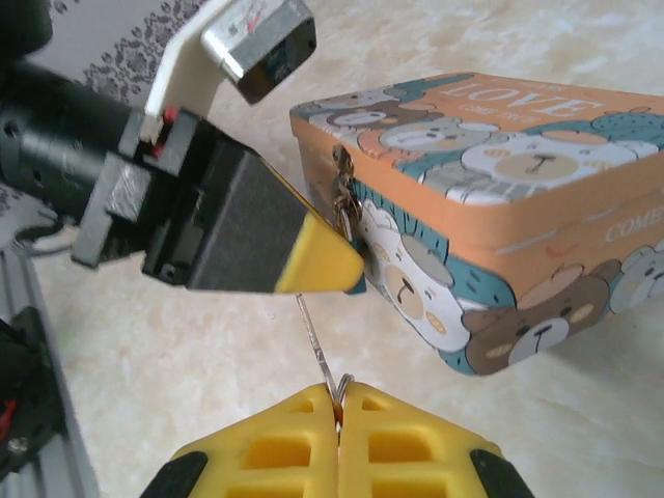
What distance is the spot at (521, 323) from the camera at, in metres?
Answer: 0.134
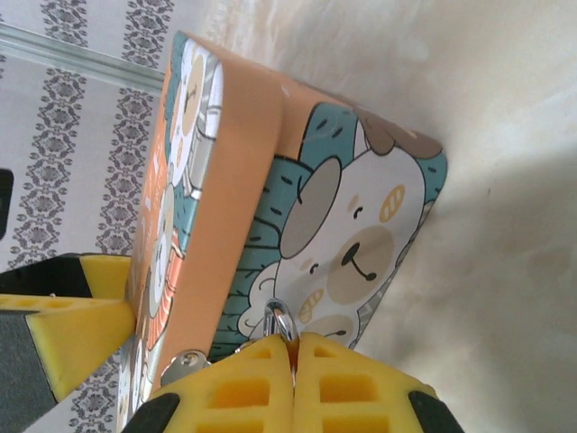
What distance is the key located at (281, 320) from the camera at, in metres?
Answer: 0.094
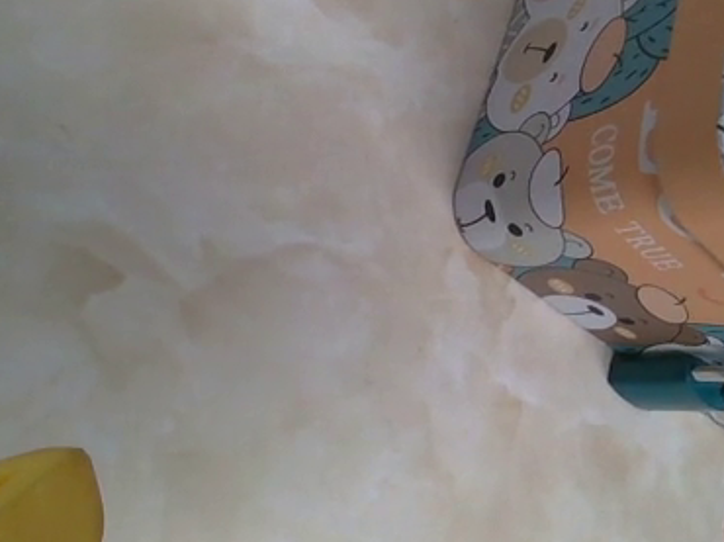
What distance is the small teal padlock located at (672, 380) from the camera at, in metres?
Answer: 0.206
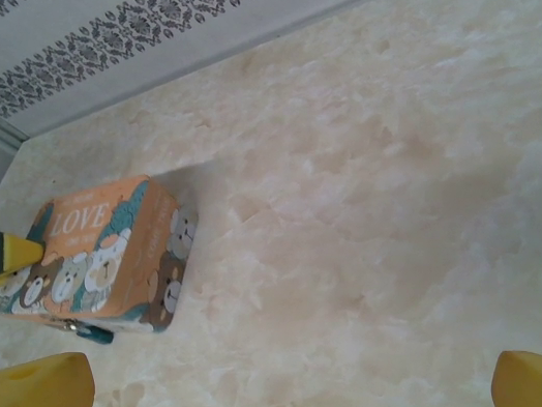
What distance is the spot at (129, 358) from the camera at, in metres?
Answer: 0.373
